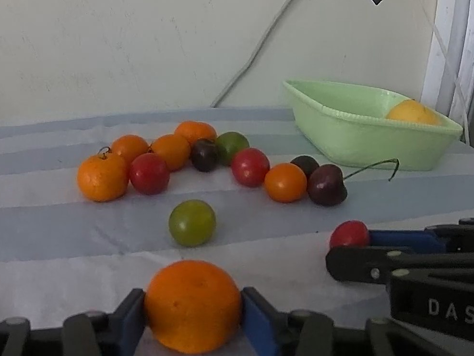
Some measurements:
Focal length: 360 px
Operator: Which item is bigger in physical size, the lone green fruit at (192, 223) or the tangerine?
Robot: the tangerine
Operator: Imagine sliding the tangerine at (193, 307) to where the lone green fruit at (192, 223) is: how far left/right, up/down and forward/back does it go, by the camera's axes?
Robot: 0.2 centimetres left, 3.0 centimetres up and 6.7 centimetres forward
